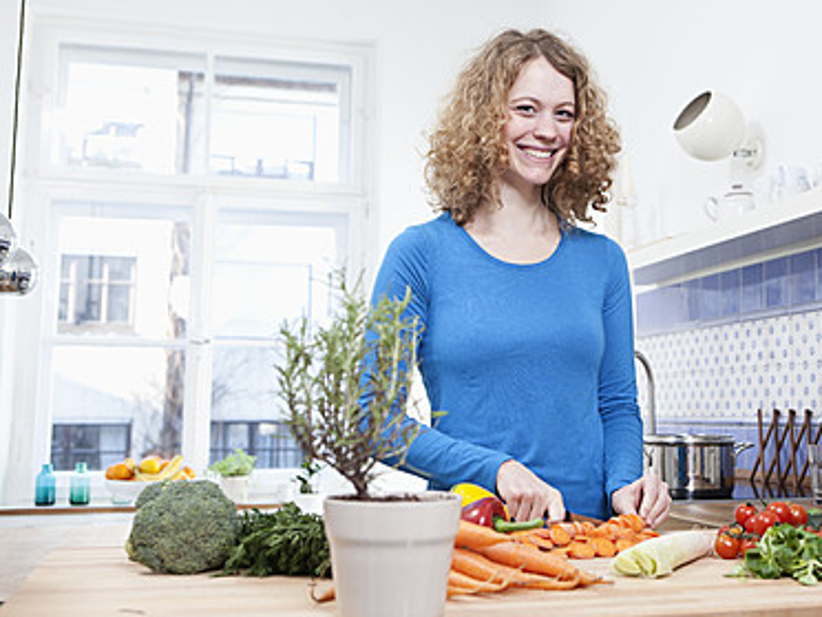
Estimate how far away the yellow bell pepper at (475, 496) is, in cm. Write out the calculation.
Edge pixels: (450, 490), (495, 497)
Physical size ≈ 5.5 cm
Size in pixels = √((495 − 450)² + (497 − 490)²) = 46 px
Focal length ≈ 1090 px
Distance from the camera = focal length × physical size ÷ size in pixels = 1090 × 5.5 ÷ 46 = 130.3 cm
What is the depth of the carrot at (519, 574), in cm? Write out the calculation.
Edge pixels: (451, 562), (578, 582)
Physical size ≈ 12.4 cm
Size in pixels = √((578 − 451)² + (582 − 562)²) = 129 px
Distance from the camera = focal length × physical size ÷ size in pixels = 1090 × 12.4 ÷ 129 = 104.8 cm
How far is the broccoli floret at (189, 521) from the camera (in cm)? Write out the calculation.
Edge pixels: (130, 527), (239, 527)
Physical size ≈ 11.4 cm
Size in pixels = 239 − 130 = 109 px
Distance from the camera = focal length × physical size ÷ size in pixels = 1090 × 11.4 ÷ 109 = 114.0 cm
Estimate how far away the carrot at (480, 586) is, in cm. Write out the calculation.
Edge pixels: (447, 578), (507, 587)
Physical size ≈ 5.6 cm
Size in pixels = √((507 − 447)² + (587 − 578)²) = 61 px
Distance from the camera = focal length × physical size ÷ size in pixels = 1090 × 5.6 ÷ 61 = 100.1 cm
